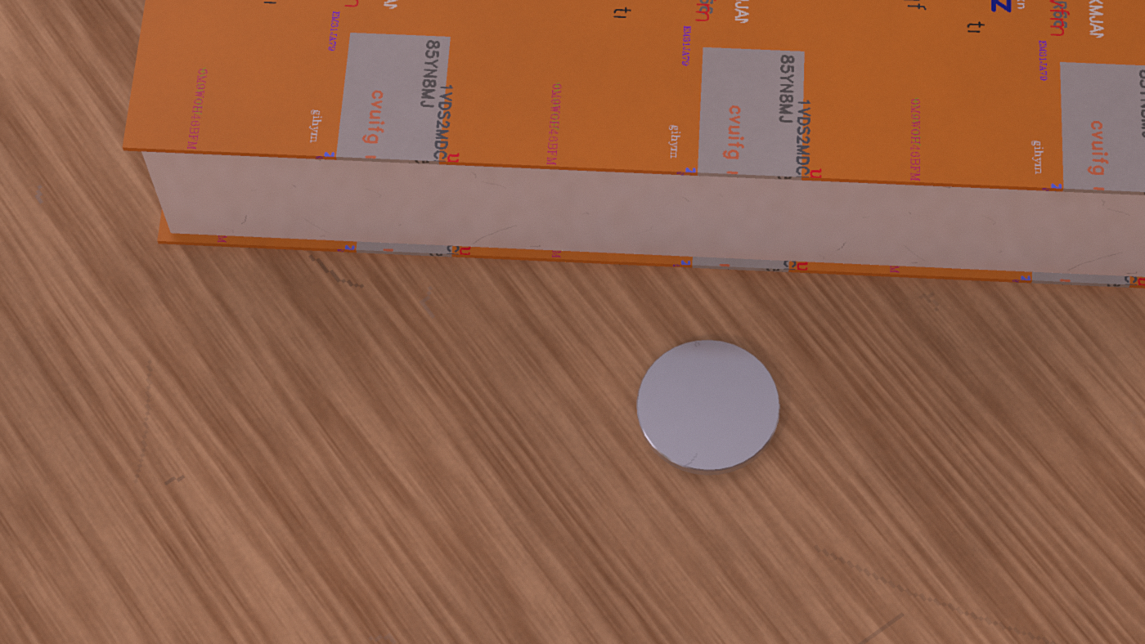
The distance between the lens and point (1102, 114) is 36 centimeters.
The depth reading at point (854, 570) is 37 centimeters.
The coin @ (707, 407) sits 38 centimeters from the camera.
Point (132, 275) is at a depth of 39 centimeters.
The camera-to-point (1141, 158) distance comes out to 36 centimeters.
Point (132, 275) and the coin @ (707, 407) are 9 centimeters apart.
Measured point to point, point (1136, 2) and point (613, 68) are 8 centimeters apart.
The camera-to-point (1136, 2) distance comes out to 37 centimeters.
